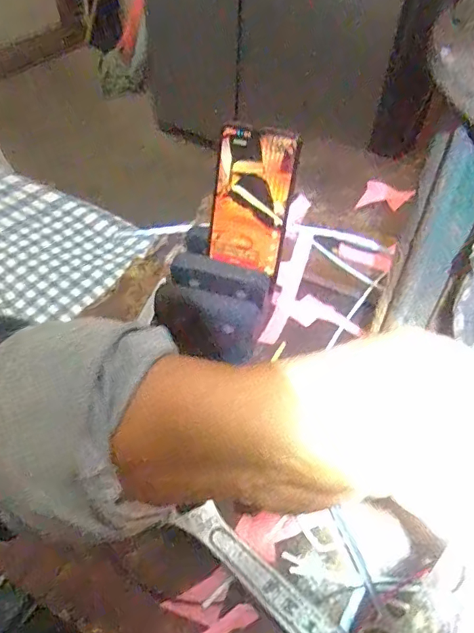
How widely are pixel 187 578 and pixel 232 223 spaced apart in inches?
12.87

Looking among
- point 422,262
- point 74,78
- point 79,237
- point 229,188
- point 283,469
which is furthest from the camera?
point 74,78

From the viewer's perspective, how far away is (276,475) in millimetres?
204

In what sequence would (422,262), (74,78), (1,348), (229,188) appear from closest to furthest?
1. (1,348)
2. (422,262)
3. (229,188)
4. (74,78)

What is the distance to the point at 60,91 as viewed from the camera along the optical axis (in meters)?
1.290

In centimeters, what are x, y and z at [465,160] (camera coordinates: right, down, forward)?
(10.8, -7.4, 23.9)

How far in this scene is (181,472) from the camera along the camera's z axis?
0.712 ft

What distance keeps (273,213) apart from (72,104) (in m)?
1.106

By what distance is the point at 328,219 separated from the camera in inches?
26.83

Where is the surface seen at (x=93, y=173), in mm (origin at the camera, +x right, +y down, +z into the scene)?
(-462, -460, 1628)

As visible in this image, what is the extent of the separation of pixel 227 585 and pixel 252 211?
1.108 feet

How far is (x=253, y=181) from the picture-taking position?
490mm

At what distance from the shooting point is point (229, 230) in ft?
1.717

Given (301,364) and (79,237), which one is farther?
(79,237)

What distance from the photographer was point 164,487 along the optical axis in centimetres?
22.1

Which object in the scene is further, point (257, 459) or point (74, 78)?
point (74, 78)

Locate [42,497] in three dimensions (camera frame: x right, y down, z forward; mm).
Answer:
(-81, 75, 210)

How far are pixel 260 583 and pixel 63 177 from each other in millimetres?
1451

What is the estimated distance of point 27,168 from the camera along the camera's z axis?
1425 millimetres

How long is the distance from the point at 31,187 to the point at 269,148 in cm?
76.2

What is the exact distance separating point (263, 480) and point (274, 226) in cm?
33.7

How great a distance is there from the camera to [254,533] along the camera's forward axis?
0.414 metres

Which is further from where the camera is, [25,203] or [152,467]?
[25,203]
